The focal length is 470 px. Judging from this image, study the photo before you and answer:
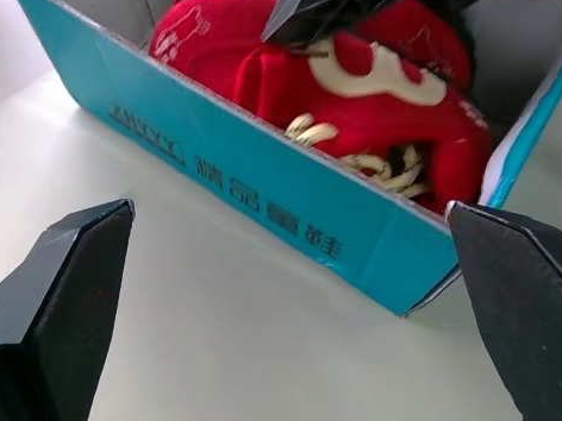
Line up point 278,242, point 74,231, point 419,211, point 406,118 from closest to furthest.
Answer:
1. point 74,231
2. point 419,211
3. point 406,118
4. point 278,242

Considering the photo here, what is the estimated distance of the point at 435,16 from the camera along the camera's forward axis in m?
0.212

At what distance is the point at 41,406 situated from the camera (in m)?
0.063

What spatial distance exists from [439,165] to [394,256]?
4.2 centimetres

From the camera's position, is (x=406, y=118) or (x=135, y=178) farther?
(x=135, y=178)

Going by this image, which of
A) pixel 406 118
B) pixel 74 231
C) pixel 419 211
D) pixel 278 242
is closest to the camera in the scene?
pixel 74 231

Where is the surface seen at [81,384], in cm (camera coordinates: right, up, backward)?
(-3.0, -2.7, -7.1)

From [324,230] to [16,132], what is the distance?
0.607 ft

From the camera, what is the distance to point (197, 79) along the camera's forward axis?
201 mm

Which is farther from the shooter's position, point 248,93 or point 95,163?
point 95,163

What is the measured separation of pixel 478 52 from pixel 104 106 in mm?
188

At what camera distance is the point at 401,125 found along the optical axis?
18.3cm

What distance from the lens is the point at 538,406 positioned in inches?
2.95

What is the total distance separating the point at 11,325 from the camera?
5.9 centimetres

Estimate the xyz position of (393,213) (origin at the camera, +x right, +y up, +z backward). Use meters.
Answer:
(0.036, -0.001, -0.153)

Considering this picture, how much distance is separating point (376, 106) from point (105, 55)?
0.370ft

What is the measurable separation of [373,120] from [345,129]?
0.011 metres

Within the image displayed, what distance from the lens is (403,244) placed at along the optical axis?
0.165 meters

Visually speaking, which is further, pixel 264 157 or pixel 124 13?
pixel 124 13

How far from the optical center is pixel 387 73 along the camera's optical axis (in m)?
0.188

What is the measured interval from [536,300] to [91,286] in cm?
7.0

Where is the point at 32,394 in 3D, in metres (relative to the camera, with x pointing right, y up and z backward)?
(-0.033, -0.025, -0.061)

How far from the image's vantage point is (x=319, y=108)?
185mm
